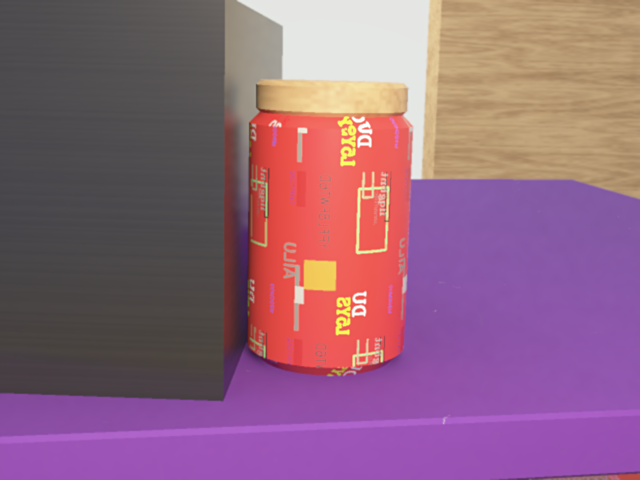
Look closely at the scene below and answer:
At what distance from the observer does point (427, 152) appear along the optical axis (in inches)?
88.96

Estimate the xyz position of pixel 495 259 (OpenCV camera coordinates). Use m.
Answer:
(0.135, 0.015, 0.701)

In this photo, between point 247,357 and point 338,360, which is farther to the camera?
point 247,357

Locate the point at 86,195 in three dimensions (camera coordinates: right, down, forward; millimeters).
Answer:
(-97, -18, 379)

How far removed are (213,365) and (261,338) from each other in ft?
0.158

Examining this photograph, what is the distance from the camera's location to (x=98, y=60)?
0.369m

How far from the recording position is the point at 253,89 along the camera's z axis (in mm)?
475

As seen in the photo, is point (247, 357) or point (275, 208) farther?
point (247, 357)

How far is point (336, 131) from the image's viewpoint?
1.319ft

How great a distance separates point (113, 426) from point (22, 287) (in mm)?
74

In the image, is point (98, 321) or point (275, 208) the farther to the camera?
point (275, 208)

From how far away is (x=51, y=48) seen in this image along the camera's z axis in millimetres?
368

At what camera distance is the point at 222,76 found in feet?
1.207

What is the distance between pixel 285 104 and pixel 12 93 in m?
0.116

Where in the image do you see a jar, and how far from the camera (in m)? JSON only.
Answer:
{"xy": [328, 224], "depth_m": 0.410}

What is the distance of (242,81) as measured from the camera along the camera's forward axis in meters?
0.427

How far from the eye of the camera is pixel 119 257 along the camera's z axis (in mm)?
384

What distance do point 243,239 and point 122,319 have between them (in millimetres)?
84
